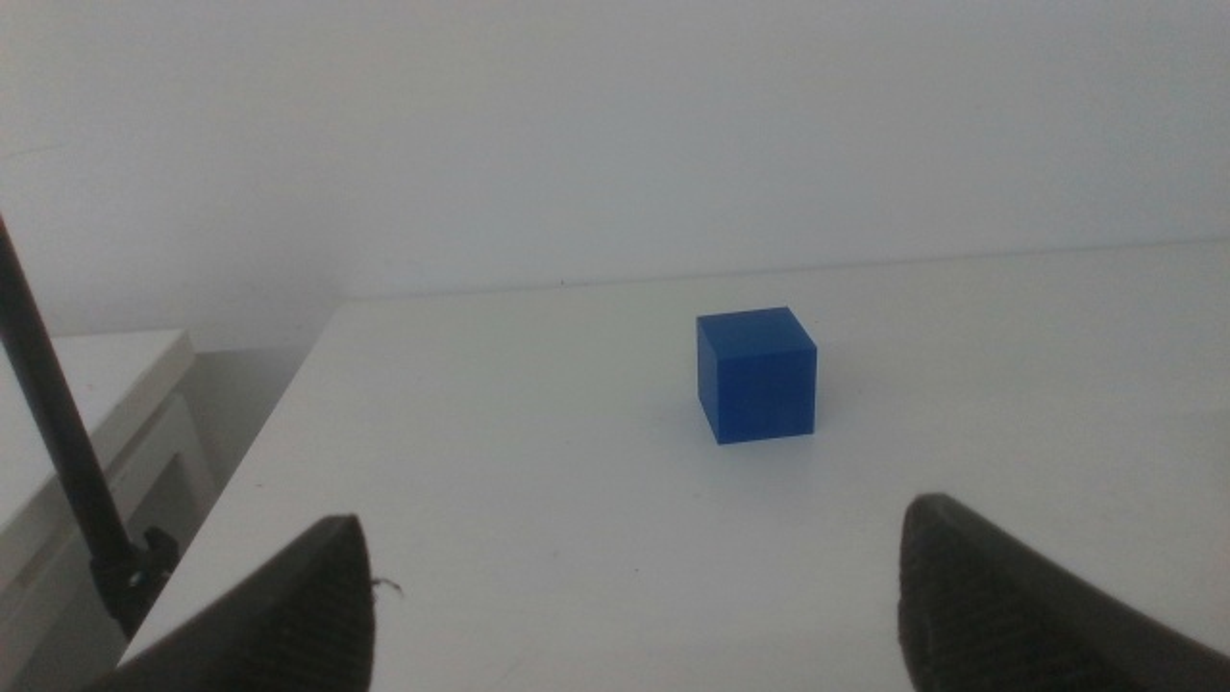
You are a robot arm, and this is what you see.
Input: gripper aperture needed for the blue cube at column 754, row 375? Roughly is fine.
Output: I'd say 6 centimetres.
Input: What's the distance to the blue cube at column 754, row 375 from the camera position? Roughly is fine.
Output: The depth is 42 centimetres.
